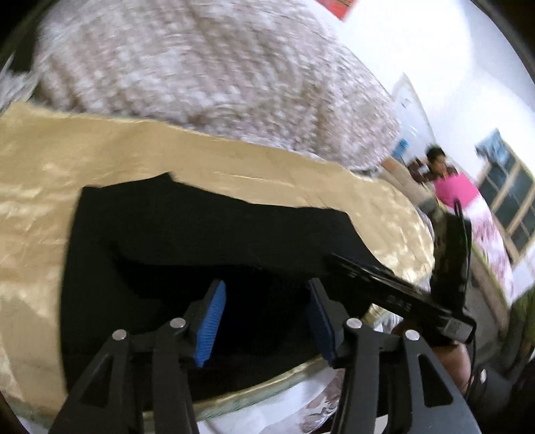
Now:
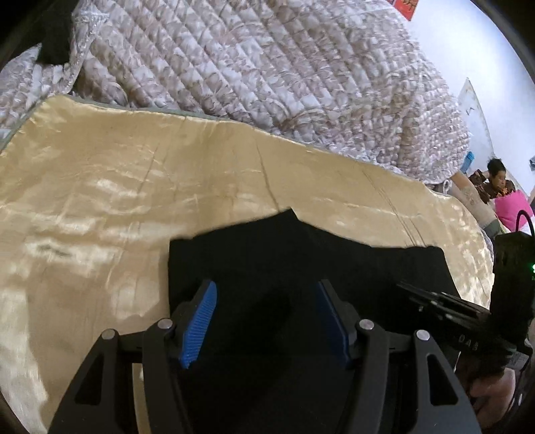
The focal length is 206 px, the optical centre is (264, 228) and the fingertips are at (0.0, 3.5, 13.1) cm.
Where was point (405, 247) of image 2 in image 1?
[297, 207]
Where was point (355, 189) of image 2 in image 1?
[250, 166]
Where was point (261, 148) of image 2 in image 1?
[166, 138]
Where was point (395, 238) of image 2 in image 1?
[286, 201]
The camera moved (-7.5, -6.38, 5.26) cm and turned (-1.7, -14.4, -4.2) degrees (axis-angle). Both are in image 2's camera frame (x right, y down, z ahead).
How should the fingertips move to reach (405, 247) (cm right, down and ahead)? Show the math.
Match in image 1: (297, 207)
Lens distortion: too large to triangulate
Estimated depth: about 24.6 cm
Right of the camera: about 20.5 cm
Down from the camera: about 2.6 cm
From the fingertips = (right, down, depth) - fingertips = (20.5, 2.6, 24.6) - (0.0, 3.5, 13.1) = (20.5, -0.9, 11.5) cm
Between the fingers? no
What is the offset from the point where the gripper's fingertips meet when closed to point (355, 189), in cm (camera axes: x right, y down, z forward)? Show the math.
Match in image 1: (250, 166)
Lens distortion: too large to triangulate
Estimated depth: about 32.4 cm
Right of the camera: about 15.6 cm
Down from the camera: about -6.7 cm
From the fingertips = (right, down, depth) - fingertips = (15.6, -6.7, 32.4) - (0.0, 3.5, 13.1) = (15.6, -10.2, 19.3) cm
Between the fingers? no
